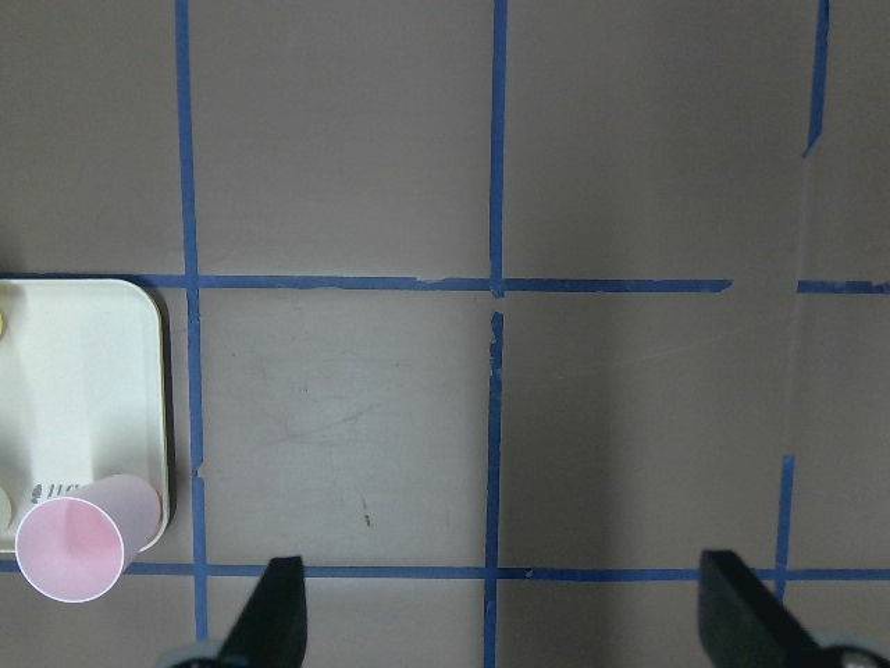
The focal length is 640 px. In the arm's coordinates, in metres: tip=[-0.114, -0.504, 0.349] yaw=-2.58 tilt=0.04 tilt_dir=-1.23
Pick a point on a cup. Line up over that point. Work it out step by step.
Cup: at (78, 539)
Going straight down, the gripper lands at: (464, 376)
Gap right in the image ≈ -0.289 m
Gap up in the image ≈ -0.109 m
Image right, in the arm's axes = (cos(yaw), sin(yaw)) = (cos(-2.58), sin(-2.58)) = (-0.846, -0.533)
Image up, in the arm's axes = (-sin(yaw), cos(yaw)) = (0.533, -0.846)
Move = gap right × image right + gap up × image up = -0.289 × (-0.846, -0.533) + (-0.109) × (0.533, -0.846) = (0.186, 0.246) m
Goal = tip + move = (-0.114, -0.504) + (0.186, 0.246) = (0.072, -0.258) m
Length of the move = √(0.186² + 0.246²) = 0.308 m
Lined up already (within 0.02 m)? 0.308 ≥ 0.02, so no
